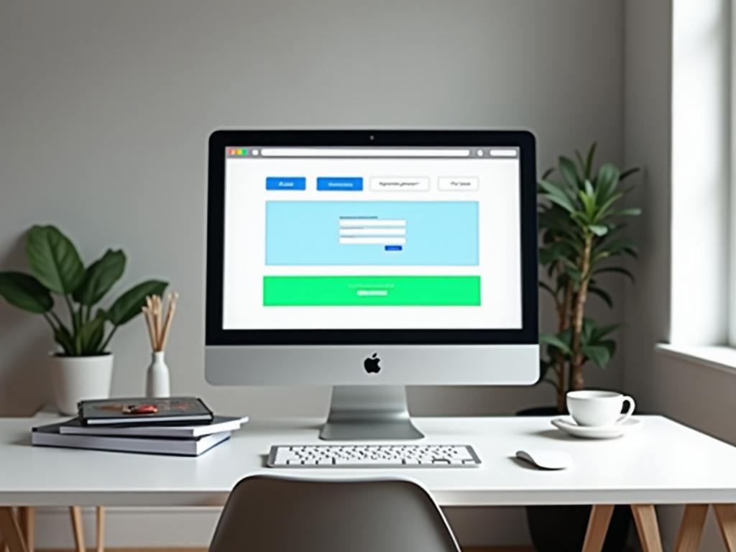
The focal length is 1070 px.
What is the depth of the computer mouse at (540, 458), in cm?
168.8
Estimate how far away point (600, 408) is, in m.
1.966
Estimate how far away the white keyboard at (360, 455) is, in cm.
170.7
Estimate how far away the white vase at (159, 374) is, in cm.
286.5
